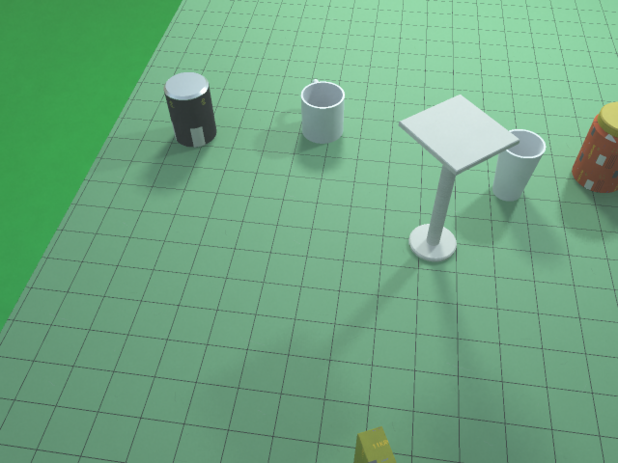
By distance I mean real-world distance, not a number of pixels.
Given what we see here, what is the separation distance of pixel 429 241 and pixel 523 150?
0.707 ft

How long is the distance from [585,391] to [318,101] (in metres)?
0.630

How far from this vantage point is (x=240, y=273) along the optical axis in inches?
34.13

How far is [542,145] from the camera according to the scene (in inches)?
35.08

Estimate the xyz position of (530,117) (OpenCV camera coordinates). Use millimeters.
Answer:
(404, -208, 1086)

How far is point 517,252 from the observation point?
0.886 metres

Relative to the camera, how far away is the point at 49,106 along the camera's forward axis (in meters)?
2.312

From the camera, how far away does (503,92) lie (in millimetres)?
1135

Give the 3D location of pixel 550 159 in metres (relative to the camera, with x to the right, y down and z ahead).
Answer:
(0.411, -0.122, 1.013)

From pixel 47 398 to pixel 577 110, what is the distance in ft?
3.257

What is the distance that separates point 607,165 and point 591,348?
299mm

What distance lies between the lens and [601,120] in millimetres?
889

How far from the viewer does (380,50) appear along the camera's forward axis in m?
1.229

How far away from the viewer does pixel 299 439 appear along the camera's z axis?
708mm

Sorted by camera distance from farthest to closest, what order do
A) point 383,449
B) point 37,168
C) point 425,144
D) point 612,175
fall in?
point 37,168 → point 612,175 → point 425,144 → point 383,449

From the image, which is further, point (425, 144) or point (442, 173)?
point (442, 173)

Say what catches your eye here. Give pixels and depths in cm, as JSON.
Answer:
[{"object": "mug", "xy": [323, 119], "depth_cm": 100.5}]

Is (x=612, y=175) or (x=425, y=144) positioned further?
(x=612, y=175)
